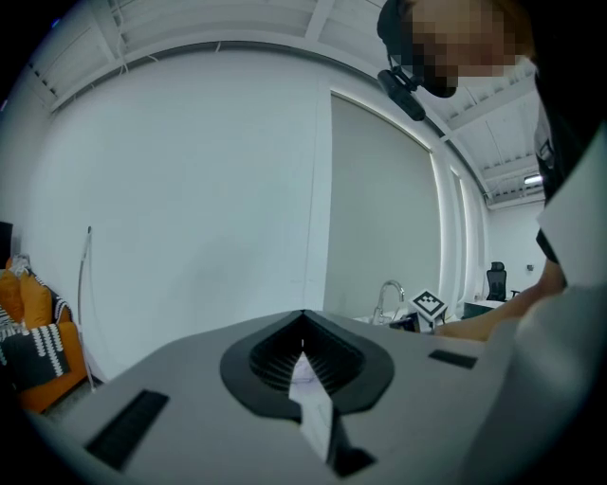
what is distance of the white wall seen at (191, 190) to the camera
[cm]
It may not be in the frame, in which case answer "skip". Answer: 47.3cm
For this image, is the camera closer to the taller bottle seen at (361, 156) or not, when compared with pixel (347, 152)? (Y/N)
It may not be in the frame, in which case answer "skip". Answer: skip
